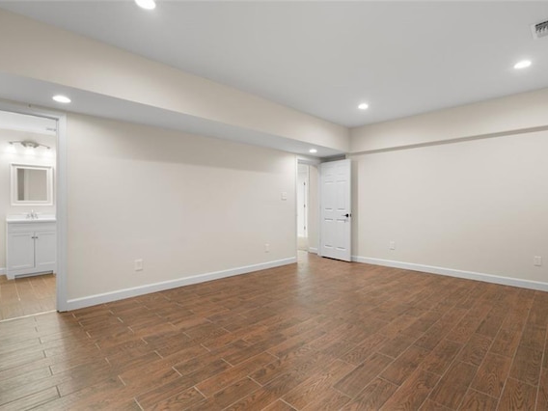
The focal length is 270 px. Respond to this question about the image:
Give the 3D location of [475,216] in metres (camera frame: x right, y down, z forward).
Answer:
(3.36, 0.19, 4.28)

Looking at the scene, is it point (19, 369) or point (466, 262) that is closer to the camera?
point (19, 369)

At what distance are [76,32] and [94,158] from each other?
1.41m

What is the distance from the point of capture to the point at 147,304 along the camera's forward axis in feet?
11.4

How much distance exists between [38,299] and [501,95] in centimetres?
719

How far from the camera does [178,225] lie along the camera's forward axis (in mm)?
4222

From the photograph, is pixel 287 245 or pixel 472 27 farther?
pixel 287 245

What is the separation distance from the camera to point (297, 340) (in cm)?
248

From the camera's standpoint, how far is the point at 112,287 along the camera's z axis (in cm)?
360

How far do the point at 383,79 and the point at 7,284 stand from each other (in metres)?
6.42

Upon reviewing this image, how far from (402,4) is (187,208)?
3.68 metres

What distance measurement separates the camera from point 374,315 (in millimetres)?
2982

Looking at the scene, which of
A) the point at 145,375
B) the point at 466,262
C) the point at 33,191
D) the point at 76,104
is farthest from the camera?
the point at 33,191

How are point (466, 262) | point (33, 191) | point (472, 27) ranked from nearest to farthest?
point (472, 27), point (466, 262), point (33, 191)

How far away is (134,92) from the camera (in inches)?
118

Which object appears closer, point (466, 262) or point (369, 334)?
point (369, 334)

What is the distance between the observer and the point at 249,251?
16.7ft

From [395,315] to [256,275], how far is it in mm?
2510

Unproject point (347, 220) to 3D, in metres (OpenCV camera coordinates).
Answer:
(1.63, 0.33, 5.79)

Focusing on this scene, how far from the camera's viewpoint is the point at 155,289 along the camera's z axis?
394cm

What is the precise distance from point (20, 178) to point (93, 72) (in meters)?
3.97

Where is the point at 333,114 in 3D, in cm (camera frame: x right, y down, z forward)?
(111, -168, 487)

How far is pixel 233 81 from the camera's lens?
3607mm
